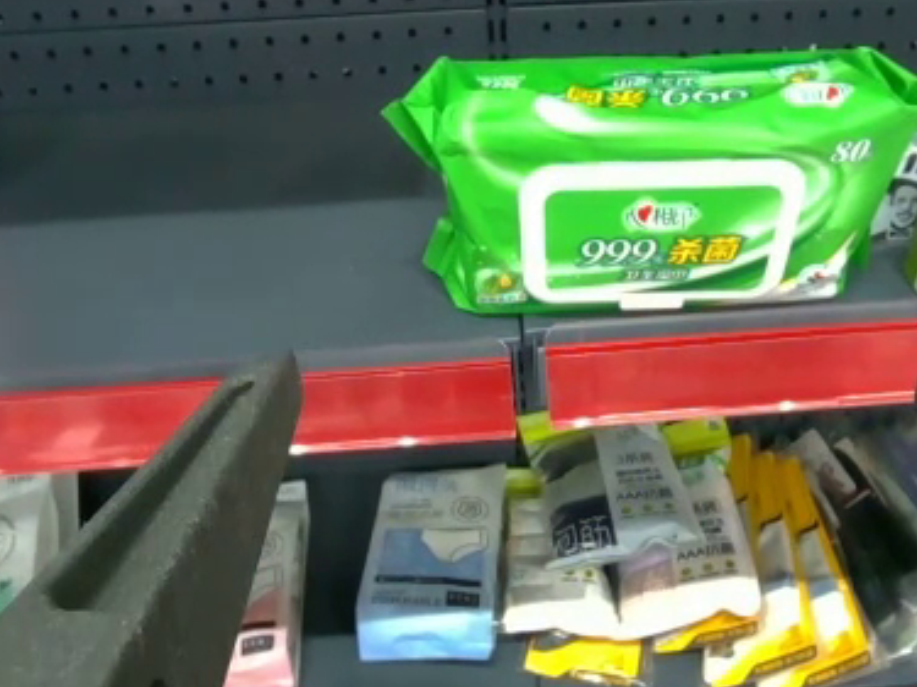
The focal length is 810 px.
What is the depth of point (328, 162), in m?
0.470
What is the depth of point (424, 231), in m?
0.410
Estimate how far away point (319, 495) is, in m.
0.778
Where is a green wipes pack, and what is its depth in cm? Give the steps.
Position in the image: (668, 182)
Opposite edges: (445, 186), (890, 176)
Size in the image = sqrt((890 - 445)^2 + (186 - 176)^2) = 445 px
Actual size ≈ 15.4 cm
Distance from the camera = focal length * actual size / size in the image = 810 * 15.4 / 445 = 28.0 cm
